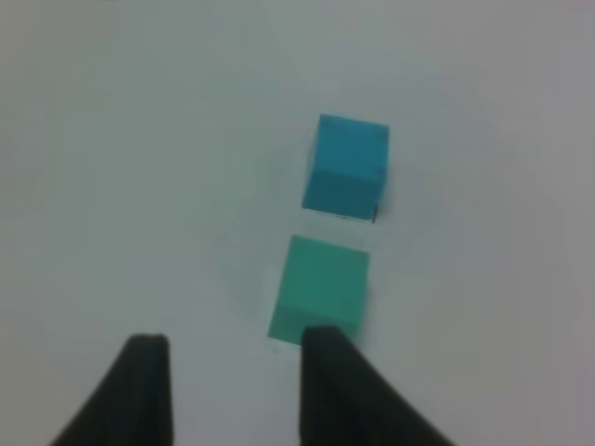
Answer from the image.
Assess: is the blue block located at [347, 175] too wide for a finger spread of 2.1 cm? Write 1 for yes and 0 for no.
1
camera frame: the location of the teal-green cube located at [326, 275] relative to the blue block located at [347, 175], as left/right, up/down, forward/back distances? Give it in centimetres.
1.8 to the left; 4.9 down; 4.3 back
